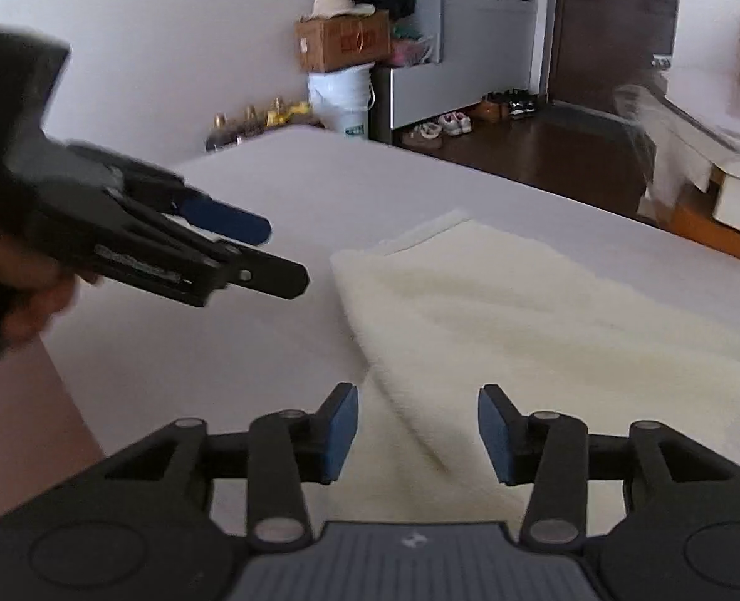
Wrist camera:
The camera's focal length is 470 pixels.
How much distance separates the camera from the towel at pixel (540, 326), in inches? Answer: The camera is 9.3 inches from the towel at pixel (540, 326).
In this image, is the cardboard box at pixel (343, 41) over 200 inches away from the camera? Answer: No.
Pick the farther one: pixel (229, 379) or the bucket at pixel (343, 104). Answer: That would be the bucket at pixel (343, 104).
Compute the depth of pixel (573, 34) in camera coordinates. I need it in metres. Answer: Around 2.754 metres.
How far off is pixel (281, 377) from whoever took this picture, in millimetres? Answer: It's 232 millimetres away.
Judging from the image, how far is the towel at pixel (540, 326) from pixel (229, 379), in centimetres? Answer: About 16.6 centimetres apart.
